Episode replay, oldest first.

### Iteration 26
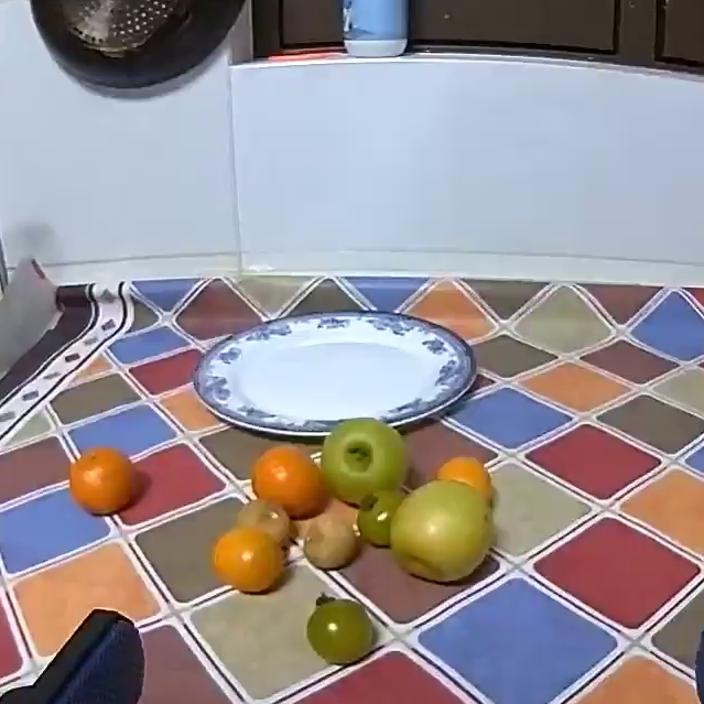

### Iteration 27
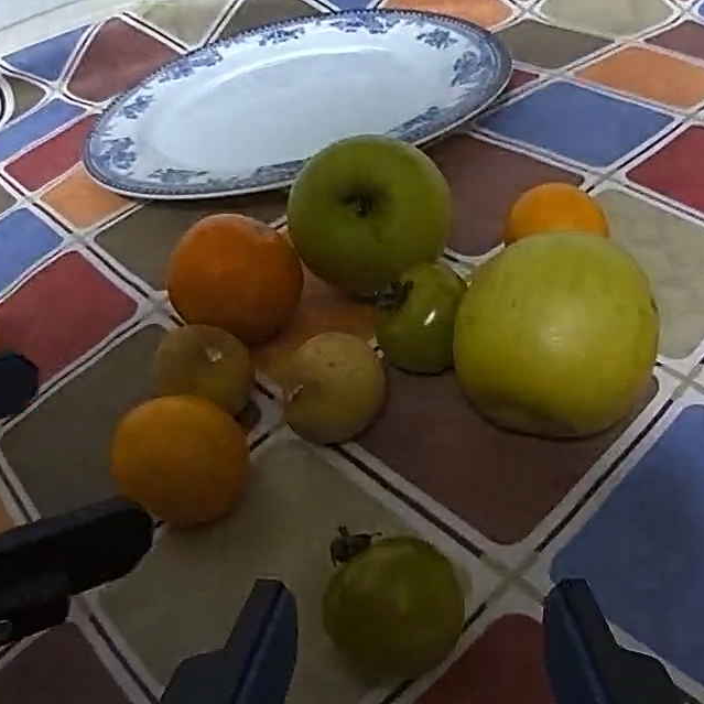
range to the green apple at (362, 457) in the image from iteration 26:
37.4 centimeters
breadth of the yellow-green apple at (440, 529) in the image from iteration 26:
5.1 centimeters
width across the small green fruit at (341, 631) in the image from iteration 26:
3.1 centimeters
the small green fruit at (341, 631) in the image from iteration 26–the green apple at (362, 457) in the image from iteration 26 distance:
11.6 centimeters
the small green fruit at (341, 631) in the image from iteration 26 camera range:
28.1 centimeters
